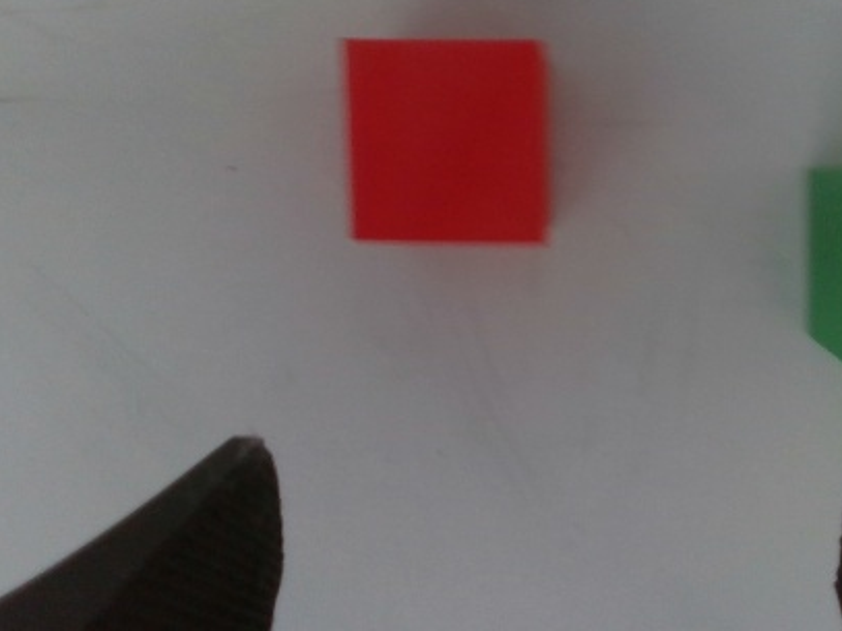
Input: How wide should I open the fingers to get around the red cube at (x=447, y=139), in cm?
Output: 4.9 cm
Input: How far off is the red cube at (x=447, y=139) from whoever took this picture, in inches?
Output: 8.9 in
